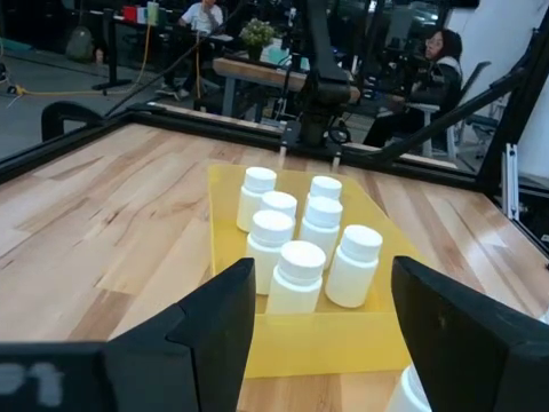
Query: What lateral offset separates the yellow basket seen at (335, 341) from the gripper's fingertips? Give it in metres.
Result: Around 0.018 m right.
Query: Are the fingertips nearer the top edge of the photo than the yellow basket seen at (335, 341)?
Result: Yes.
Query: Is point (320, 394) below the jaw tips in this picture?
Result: Yes.
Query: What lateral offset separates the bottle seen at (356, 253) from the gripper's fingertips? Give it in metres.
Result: Around 0.043 m right.
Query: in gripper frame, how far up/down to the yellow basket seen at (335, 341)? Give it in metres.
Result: Move 0.118 m down.
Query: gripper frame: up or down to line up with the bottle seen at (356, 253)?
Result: Go down.
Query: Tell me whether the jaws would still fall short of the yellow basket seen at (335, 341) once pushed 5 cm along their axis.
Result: yes
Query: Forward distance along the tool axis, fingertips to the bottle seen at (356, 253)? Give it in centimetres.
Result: About 19.6 cm.
